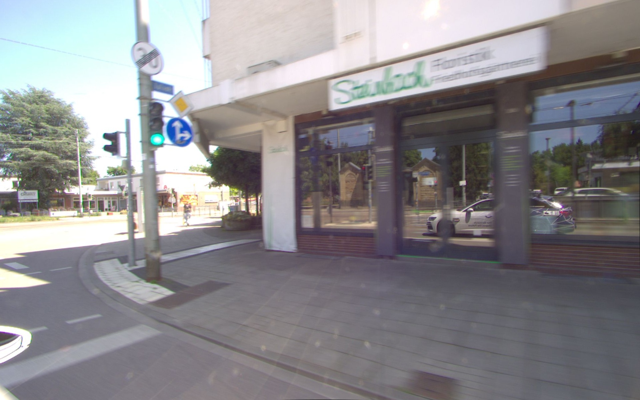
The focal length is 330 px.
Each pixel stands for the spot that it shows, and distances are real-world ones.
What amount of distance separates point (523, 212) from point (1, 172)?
61706 mm

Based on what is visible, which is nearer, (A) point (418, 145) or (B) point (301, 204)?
(A) point (418, 145)

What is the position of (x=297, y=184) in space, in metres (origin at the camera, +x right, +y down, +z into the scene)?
(-0.56, -0.53, 8.16)

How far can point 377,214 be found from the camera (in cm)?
687

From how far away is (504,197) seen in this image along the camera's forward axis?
18.5 ft

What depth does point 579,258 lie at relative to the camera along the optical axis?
5250 millimetres

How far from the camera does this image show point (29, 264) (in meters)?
8.55

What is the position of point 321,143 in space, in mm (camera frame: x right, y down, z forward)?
(22, -1684, 9188)

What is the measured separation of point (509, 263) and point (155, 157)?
22.1 feet

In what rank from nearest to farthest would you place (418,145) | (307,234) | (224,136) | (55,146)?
(418,145), (307,234), (224,136), (55,146)

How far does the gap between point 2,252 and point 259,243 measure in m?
8.68

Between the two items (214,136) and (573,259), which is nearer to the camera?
(573,259)

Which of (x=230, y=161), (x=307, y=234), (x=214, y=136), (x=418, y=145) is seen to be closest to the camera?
(x=418, y=145)

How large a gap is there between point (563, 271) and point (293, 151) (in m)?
5.87

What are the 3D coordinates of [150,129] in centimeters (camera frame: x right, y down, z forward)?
(-321, -139, 617)

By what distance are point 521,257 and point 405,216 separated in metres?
2.14

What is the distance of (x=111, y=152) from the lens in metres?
7.80

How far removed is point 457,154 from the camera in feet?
38.0

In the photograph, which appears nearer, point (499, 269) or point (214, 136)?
point (499, 269)

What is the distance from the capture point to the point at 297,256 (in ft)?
25.1

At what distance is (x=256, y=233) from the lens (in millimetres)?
13424

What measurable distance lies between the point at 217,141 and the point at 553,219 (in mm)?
9718

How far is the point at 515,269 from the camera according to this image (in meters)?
5.65
